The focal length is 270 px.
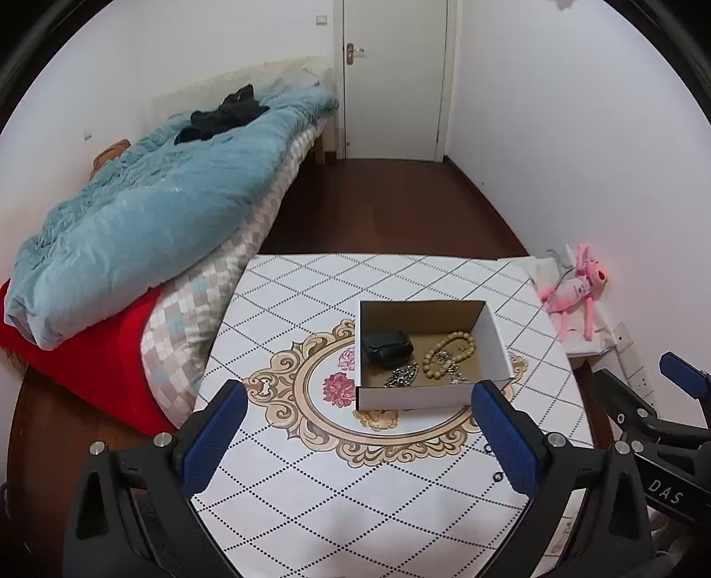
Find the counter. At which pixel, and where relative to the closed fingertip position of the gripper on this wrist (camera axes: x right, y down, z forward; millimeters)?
[311, 511], offset (-49, 192, 97)

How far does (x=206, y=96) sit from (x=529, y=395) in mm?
2501

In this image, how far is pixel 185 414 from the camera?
343 millimetres

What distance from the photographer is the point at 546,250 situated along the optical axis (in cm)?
97.2

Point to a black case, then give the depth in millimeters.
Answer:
[387,349], 321 millimeters

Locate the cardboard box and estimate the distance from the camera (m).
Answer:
[413,398], 0.285 m

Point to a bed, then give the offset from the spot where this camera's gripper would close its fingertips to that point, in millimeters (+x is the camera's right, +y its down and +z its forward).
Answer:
(133, 231), offset (-370, -151, 196)

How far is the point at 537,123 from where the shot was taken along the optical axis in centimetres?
83.7

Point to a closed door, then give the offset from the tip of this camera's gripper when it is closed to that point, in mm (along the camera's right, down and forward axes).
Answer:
(393, 80), offset (278, -1738, 1447)

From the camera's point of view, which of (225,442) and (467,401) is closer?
(225,442)

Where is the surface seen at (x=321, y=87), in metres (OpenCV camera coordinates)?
(-0.254, -1.481, 1.443)

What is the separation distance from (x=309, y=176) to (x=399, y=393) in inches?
75.29

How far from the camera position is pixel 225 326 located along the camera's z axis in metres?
0.394

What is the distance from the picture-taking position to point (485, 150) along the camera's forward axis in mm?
1399

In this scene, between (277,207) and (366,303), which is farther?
(277,207)

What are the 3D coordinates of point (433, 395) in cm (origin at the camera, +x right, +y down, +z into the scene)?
(8.4, 10.3, 28.0)

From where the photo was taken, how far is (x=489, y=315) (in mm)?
327

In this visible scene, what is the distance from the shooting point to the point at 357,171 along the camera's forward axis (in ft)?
6.280

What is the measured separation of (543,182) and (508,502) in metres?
1.213

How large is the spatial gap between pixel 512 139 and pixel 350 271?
129.9 cm

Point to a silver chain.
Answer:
(402, 376)

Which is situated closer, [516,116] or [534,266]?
[534,266]

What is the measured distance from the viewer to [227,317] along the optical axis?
0.406 metres
